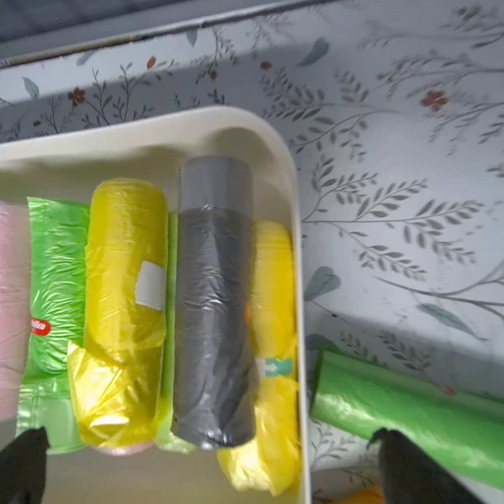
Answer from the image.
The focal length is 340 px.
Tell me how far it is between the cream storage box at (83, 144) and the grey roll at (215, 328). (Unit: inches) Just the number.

6.0

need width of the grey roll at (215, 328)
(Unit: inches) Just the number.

1.6

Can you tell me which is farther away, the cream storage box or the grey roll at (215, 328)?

cream storage box

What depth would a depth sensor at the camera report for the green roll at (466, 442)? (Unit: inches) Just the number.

7.2

